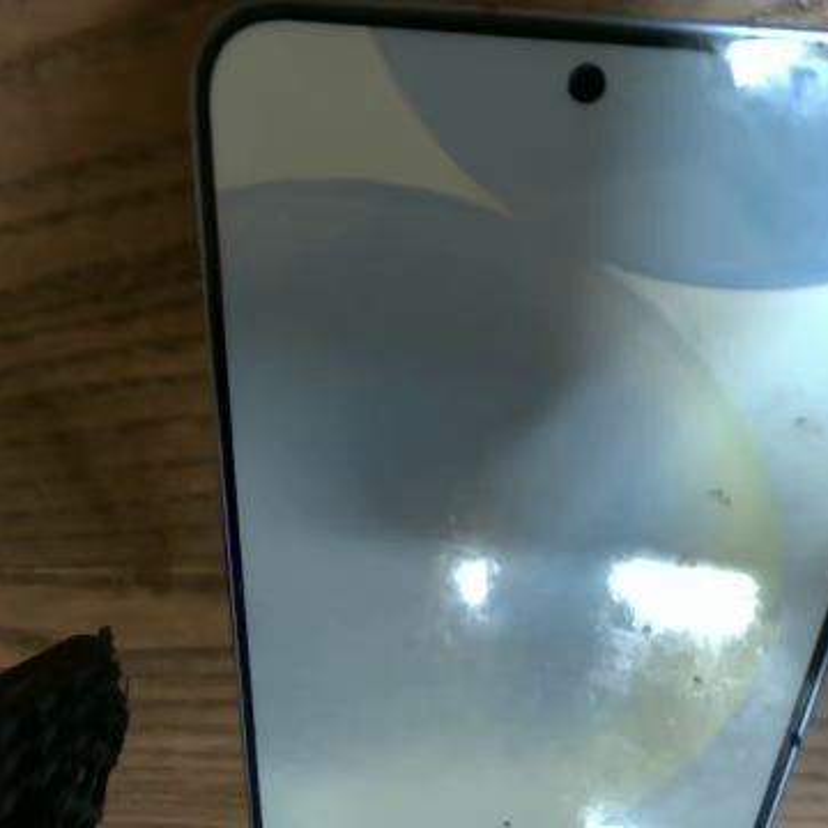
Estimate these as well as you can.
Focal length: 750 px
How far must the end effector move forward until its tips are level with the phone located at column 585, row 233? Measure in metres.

About 0.006 metres.

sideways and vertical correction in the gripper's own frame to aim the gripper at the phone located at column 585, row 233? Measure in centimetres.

The alignment correction needed for the phone located at column 585, row 233 in the gripper's frame is 1.2 centimetres to the right and 5.5 centimetres up.

